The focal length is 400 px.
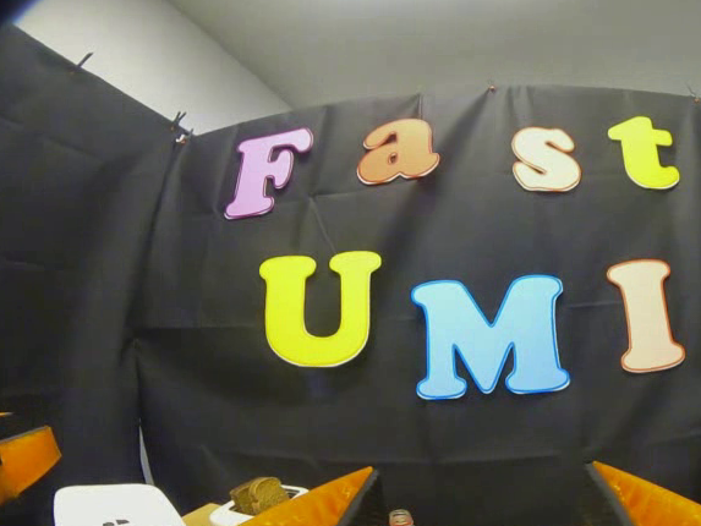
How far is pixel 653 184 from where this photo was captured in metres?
0.806

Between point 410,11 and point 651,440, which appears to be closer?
point 651,440

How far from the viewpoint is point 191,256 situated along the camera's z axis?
114.9 cm

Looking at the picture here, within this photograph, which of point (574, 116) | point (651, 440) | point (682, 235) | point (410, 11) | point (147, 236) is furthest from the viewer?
point (410, 11)

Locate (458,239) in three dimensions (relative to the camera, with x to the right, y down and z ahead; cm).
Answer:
(26.2, -6.8, 95.1)

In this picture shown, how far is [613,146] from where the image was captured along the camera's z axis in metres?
0.889

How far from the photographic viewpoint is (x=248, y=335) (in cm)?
101.8

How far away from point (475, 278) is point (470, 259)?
0.054 m

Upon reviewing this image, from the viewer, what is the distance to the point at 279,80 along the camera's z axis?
2693 mm

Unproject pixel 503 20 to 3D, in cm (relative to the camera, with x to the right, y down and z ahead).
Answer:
(71.8, -166.5, 180.2)

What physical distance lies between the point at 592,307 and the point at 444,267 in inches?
14.58

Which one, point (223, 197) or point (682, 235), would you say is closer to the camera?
point (682, 235)

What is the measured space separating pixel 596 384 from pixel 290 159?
3.511ft

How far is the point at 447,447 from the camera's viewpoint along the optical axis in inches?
30.95

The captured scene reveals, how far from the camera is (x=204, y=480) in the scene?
95.8 cm

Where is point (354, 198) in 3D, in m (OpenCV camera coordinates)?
(0.004, -0.195, 1.066)

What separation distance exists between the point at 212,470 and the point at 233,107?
235.1cm

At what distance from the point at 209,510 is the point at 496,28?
2.834 m

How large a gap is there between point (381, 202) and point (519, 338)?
528 mm

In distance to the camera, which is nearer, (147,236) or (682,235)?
(682,235)

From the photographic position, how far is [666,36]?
131.4 centimetres

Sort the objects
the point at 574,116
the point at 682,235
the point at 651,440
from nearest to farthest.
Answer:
the point at 651,440 < the point at 682,235 < the point at 574,116

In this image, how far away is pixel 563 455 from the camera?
676 mm
